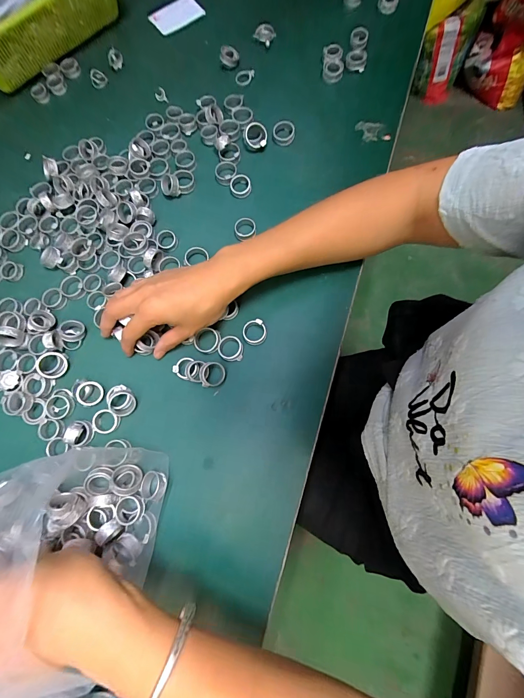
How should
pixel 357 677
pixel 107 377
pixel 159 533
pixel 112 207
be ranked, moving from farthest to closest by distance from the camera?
1. pixel 357 677
2. pixel 112 207
3. pixel 107 377
4. pixel 159 533

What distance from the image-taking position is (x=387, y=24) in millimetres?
449

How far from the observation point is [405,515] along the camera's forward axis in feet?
0.947

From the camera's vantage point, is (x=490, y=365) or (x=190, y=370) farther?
(x=190, y=370)

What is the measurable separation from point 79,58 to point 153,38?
4.94 inches

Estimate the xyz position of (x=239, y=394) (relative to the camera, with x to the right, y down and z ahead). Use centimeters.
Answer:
(-2.3, 4.8, 31.7)

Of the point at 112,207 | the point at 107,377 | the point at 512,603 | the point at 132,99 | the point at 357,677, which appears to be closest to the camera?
the point at 512,603

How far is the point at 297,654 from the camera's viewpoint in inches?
32.71

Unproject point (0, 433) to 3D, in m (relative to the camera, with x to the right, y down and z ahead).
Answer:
(-0.284, 0.092, 0.328)

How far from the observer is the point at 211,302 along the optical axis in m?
0.282

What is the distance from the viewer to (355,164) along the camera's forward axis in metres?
0.399

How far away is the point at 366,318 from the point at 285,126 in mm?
846

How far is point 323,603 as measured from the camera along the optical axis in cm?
89.0

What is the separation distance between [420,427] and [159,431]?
0.247 metres

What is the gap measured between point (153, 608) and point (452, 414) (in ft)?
0.815

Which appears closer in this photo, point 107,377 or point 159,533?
point 159,533

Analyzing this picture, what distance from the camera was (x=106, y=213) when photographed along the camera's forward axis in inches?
14.56

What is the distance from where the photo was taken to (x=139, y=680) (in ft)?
0.605

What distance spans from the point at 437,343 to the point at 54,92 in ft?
2.072

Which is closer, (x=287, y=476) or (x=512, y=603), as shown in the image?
(x=512, y=603)

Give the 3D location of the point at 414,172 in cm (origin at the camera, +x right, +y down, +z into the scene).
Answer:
(14.4, -16.7, 28.6)

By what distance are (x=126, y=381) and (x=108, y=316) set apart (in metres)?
0.071

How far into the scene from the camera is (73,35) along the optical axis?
455mm
